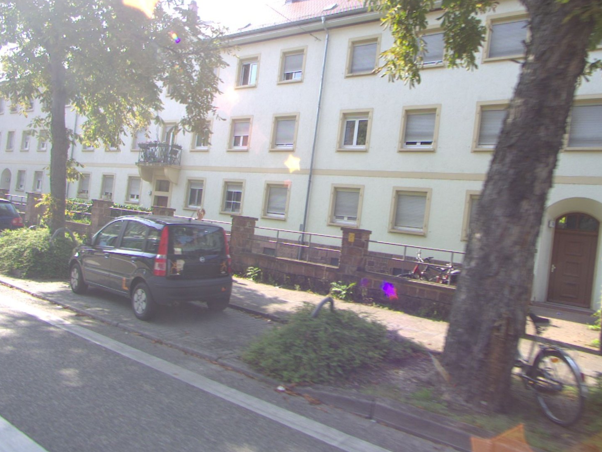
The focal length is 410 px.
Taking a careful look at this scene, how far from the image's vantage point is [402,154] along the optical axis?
50.4 feet

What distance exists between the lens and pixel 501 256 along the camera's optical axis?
380 centimetres

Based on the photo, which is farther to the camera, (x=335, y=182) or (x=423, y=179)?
(x=335, y=182)

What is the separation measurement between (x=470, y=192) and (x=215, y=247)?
10059 millimetres

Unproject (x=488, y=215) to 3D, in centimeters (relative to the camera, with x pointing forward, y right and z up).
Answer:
(393, 186, 10)

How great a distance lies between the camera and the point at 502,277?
3.81 m

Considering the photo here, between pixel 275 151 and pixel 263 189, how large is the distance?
1.78m

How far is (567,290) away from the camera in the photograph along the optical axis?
41.3 feet

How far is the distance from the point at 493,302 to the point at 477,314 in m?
0.19

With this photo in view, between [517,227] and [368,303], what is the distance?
5.59m

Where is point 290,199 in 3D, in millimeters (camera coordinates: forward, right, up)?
(18175, -455, 1121)

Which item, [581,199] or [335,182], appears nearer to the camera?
[581,199]

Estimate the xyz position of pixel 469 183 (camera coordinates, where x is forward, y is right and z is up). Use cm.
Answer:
(1388, 584, 143)

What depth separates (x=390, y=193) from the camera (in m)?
15.5

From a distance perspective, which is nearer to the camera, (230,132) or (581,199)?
(581,199)

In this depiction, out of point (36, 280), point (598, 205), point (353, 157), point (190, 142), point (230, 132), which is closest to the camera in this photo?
point (36, 280)

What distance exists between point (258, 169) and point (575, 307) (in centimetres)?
1372

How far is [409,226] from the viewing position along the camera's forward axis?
1516 cm

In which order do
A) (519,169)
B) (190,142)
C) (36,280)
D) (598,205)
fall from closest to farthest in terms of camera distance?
(519,169) < (36,280) < (598,205) < (190,142)

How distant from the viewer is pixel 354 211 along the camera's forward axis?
16.5m

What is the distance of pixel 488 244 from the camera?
388 centimetres

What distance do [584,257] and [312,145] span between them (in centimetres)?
1089

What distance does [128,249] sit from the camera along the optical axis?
680 centimetres
